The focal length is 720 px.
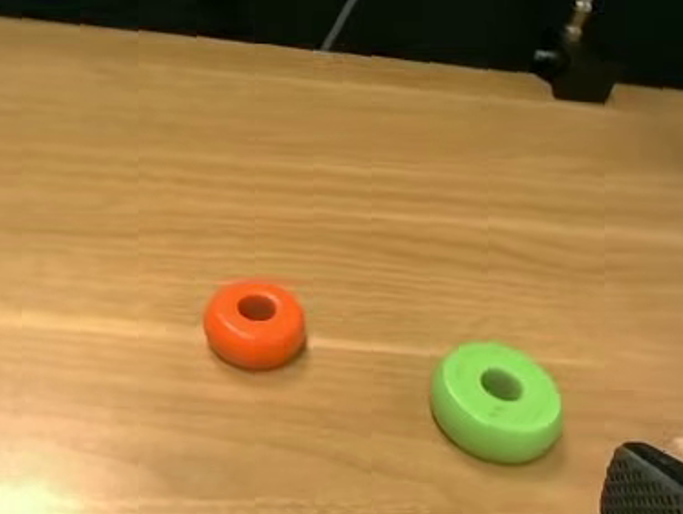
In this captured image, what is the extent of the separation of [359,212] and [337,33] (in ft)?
0.95

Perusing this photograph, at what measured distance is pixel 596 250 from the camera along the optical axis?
0.43 m

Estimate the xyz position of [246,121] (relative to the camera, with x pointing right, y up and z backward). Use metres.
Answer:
(-0.065, 0.092, -0.480)

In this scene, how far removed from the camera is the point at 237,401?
0.29 metres

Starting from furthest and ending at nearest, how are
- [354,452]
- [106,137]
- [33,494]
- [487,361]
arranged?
[106,137], [487,361], [354,452], [33,494]

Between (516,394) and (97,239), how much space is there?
21.1cm

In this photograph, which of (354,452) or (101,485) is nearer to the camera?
(101,485)

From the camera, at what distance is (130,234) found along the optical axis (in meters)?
0.36

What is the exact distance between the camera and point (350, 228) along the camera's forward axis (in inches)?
15.75

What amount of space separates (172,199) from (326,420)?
166mm

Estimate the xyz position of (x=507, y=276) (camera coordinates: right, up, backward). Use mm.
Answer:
(87, -10, -390)

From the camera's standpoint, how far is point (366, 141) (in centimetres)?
48.7

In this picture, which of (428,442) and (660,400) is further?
(660,400)

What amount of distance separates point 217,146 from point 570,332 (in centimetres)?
23.3

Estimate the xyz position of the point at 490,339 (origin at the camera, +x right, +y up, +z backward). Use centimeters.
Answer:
(6.9, -3.9, -34.6)

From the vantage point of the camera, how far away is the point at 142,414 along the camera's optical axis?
272mm

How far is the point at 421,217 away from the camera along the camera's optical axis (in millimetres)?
422

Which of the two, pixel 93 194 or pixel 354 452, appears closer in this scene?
pixel 354 452

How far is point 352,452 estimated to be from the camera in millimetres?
278

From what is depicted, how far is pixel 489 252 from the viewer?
406mm

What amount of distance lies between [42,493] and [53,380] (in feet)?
0.17

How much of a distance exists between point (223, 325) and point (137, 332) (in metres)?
0.04

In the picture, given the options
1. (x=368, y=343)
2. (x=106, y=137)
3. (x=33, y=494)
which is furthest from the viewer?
(x=106, y=137)
